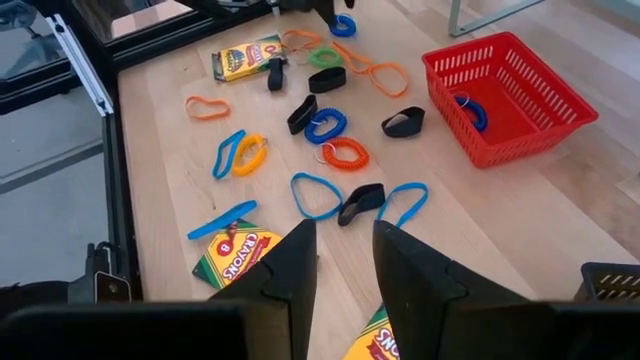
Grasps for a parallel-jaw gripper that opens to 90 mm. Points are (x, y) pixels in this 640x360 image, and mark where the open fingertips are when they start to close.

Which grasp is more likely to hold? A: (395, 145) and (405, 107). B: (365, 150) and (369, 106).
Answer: A

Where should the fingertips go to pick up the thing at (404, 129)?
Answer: [[389, 108], [424, 147]]

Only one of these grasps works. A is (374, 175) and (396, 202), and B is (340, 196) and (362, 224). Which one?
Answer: B

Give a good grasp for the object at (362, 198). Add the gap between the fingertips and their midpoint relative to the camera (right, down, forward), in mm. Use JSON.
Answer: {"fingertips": [[348, 190], [370, 220]], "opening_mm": 43, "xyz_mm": [43, 28, 343]}

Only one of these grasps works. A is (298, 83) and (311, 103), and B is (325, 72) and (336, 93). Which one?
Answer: B

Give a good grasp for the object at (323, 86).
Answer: [[304, 92], [348, 71]]

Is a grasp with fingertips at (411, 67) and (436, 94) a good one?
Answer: No

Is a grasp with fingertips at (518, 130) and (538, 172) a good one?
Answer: Yes

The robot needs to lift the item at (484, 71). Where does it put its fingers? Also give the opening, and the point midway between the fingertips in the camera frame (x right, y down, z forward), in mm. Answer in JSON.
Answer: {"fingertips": [[531, 128], [557, 165]], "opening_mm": 49, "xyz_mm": [228, -32, 325]}

